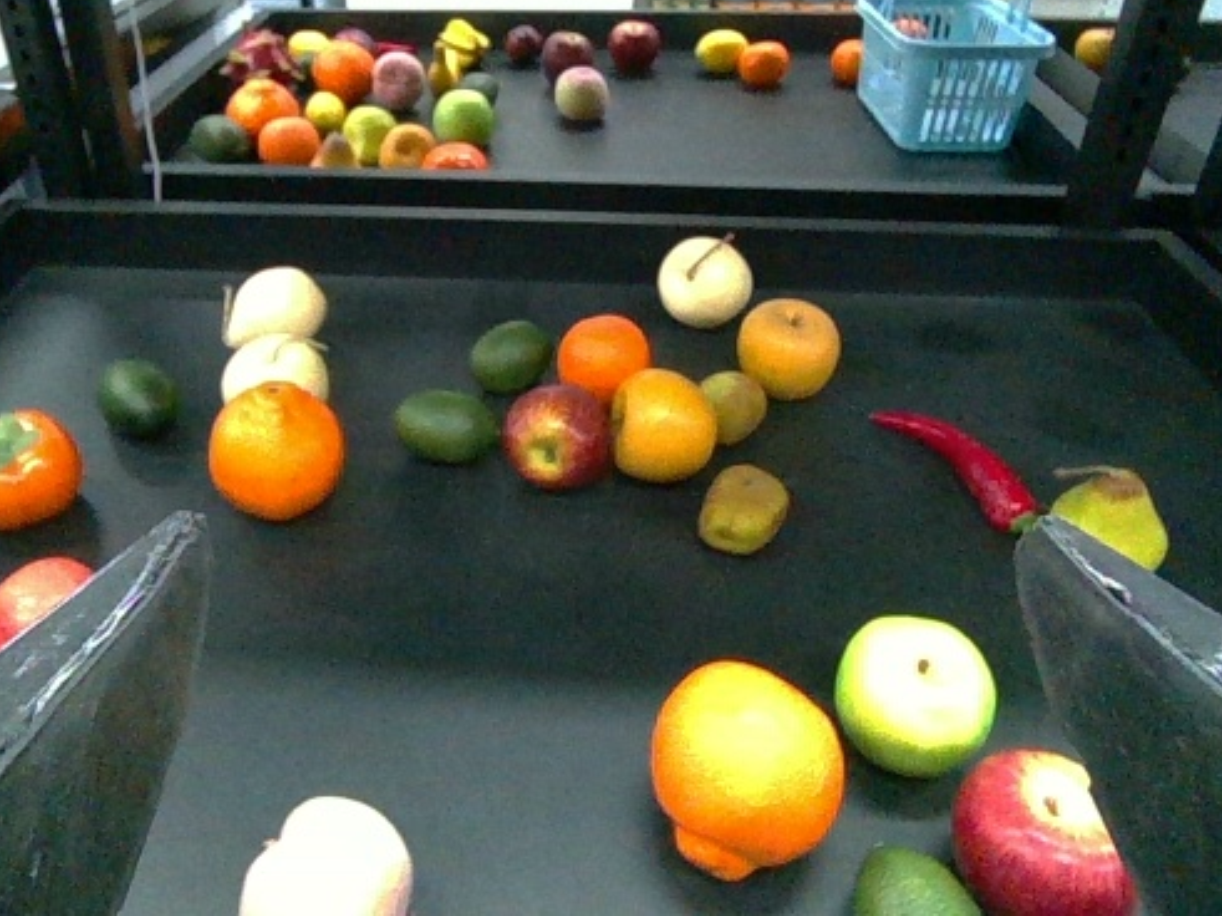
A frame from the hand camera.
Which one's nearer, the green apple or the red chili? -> The green apple
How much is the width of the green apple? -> 3.3 in
